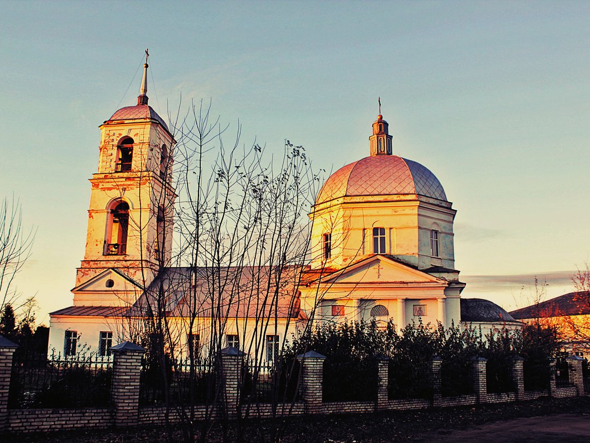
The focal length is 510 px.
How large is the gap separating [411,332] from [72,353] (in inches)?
388

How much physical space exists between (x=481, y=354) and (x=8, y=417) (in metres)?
14.0

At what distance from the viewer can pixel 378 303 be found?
25223mm

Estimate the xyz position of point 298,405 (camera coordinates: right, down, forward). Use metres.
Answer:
(0.08, 4.44, 12.31)

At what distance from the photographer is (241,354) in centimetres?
1112

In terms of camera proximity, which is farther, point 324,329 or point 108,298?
point 108,298

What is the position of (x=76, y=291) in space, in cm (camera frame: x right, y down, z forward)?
(-1245, 399, 2868)

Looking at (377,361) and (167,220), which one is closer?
(167,220)

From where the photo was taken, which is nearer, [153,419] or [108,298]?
[153,419]

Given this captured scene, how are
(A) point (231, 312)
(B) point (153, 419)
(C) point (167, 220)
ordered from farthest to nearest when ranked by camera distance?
1. (A) point (231, 312)
2. (B) point (153, 419)
3. (C) point (167, 220)

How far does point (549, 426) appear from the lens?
41.8ft

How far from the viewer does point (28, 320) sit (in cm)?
1852

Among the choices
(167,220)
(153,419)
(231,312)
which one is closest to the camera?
(167,220)

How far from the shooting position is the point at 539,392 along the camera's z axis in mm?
18466

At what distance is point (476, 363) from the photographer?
1627 cm

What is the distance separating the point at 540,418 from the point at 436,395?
2739mm

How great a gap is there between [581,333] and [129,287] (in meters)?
26.8

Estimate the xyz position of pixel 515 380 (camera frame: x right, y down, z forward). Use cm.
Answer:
(753, 544, 1755)

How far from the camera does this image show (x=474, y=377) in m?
16.3

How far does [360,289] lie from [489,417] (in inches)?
454

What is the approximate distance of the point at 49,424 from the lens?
383 inches

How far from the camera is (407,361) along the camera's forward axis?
48.6 feet

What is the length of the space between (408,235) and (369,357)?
13.6 m
